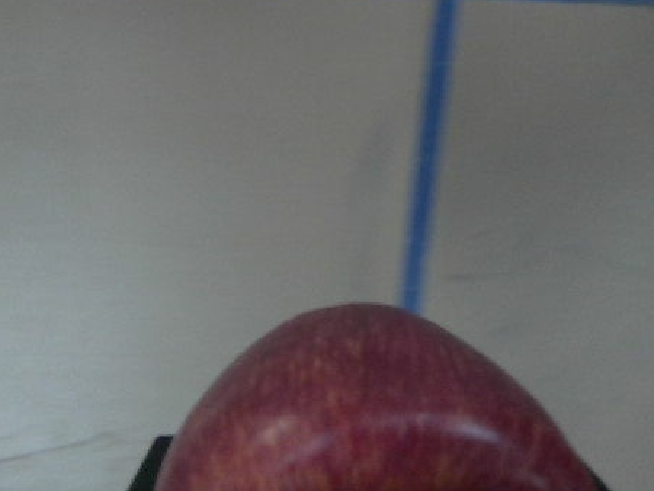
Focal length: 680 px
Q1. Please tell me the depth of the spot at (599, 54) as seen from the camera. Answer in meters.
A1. Somewhere near 0.28 m.

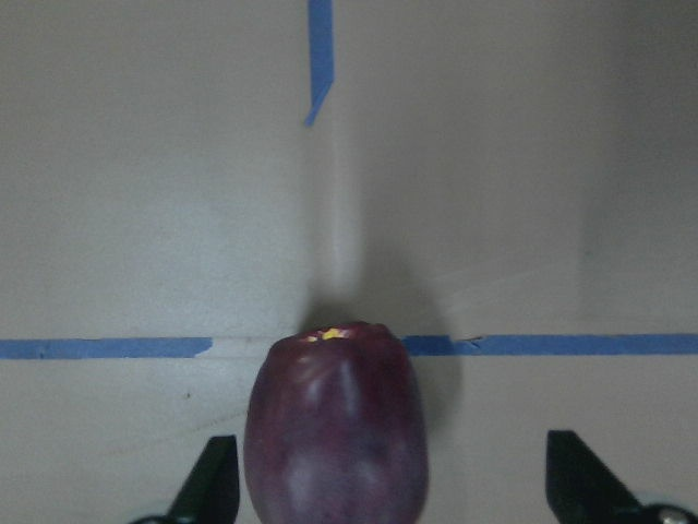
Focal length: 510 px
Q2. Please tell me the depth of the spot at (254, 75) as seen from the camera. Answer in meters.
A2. Somewhere near 0.21 m.

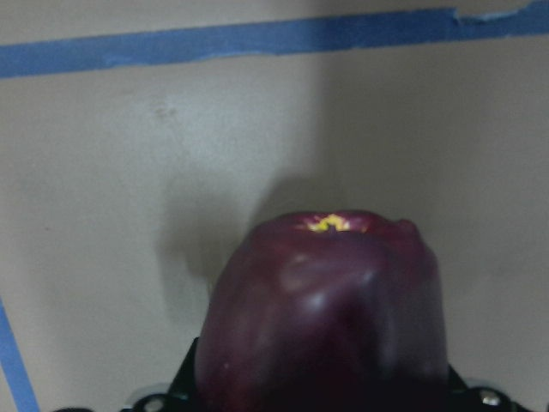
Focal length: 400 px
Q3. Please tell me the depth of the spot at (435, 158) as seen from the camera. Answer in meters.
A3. Somewhere near 0.14 m.

